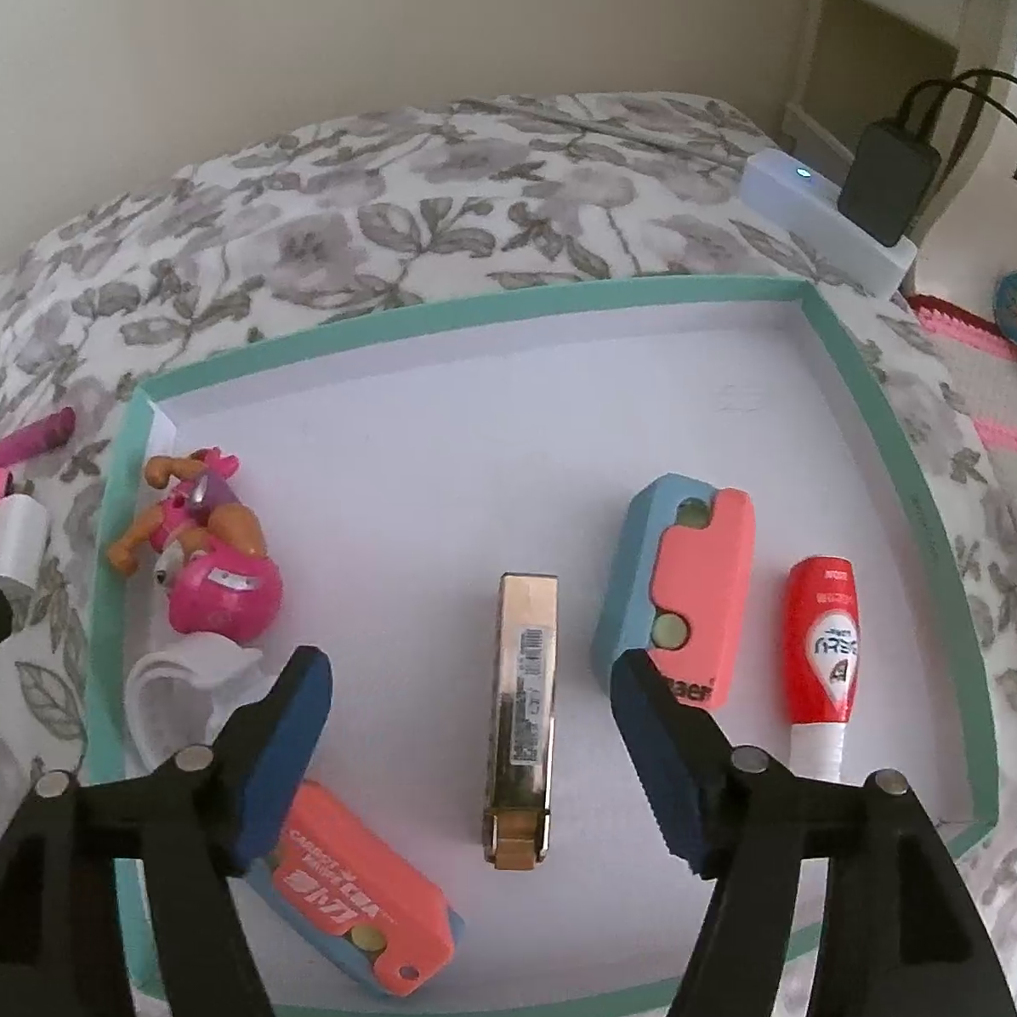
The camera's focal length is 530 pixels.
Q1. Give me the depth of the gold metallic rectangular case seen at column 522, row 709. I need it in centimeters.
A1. 13.0cm

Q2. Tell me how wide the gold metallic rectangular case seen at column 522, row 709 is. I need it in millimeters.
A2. 16mm

